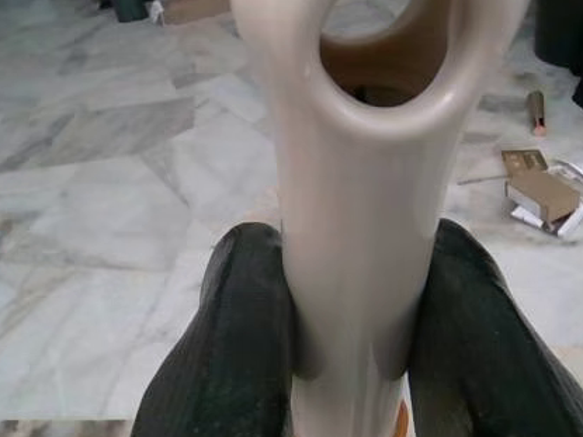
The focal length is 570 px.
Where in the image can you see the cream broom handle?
(378,103)

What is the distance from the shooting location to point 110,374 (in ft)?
3.404

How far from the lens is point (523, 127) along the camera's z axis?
142.0 centimetres

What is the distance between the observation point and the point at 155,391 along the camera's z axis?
72 mm

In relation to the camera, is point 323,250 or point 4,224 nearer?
point 323,250

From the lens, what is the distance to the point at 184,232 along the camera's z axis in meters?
1.304

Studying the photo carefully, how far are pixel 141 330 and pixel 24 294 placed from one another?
31.4 cm

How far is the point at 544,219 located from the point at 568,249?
0.235 feet

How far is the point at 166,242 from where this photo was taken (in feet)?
4.226

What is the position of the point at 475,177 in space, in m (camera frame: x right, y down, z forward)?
(0.420, -0.093, 1.296)

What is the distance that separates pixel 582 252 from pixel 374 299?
1.148 m

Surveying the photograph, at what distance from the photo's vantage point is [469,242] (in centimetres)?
9.1

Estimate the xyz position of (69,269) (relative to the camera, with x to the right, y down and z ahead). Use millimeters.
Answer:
(-488, 112, 1273)

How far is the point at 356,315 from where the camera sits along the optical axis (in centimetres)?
7.8

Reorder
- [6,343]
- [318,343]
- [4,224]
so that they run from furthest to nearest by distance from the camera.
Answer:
1. [4,224]
2. [6,343]
3. [318,343]

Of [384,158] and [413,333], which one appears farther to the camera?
[413,333]

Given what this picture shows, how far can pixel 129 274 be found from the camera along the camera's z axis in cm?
122.6

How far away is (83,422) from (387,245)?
1032mm
